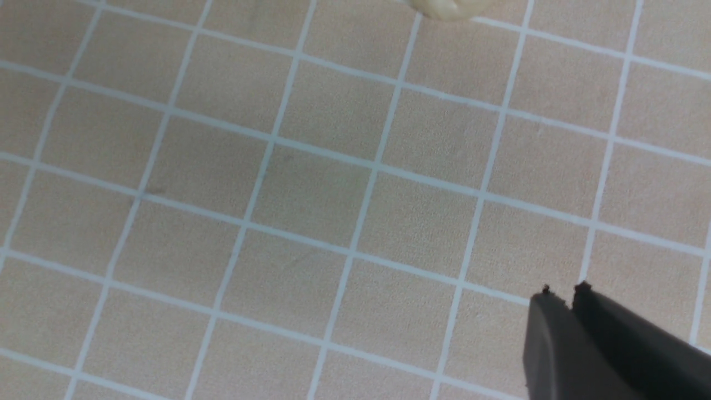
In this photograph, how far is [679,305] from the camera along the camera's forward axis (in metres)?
0.21

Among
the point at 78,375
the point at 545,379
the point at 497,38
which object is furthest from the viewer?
the point at 497,38

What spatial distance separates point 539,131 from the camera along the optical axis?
0.23 meters

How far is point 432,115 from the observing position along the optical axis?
0.23 m

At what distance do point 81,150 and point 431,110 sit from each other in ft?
0.52

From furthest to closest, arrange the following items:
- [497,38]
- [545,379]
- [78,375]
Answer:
[497,38]
[78,375]
[545,379]

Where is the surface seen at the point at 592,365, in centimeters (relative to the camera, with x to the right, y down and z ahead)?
(3.8, 2.6, 8.5)

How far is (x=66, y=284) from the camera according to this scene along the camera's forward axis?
0.22 meters

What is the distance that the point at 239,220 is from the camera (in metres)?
0.22

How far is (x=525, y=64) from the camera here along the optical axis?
23.0 centimetres

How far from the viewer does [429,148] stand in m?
0.22

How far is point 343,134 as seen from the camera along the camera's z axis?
0.23 m

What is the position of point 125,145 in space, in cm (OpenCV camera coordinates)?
(-10.8, -2.9, 22.8)

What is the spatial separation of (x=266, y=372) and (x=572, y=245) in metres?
0.14

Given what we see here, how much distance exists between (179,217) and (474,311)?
0.13 metres

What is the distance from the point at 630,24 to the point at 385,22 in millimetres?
113

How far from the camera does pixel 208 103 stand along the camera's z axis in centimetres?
23.0

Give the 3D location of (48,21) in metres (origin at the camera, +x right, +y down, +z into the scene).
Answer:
(-0.150, -0.089, 0.239)

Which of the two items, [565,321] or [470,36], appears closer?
[565,321]

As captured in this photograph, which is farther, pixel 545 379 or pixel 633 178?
pixel 633 178

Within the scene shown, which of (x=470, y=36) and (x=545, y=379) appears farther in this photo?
(x=470, y=36)

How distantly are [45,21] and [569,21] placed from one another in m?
0.25

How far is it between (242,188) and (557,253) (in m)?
0.14
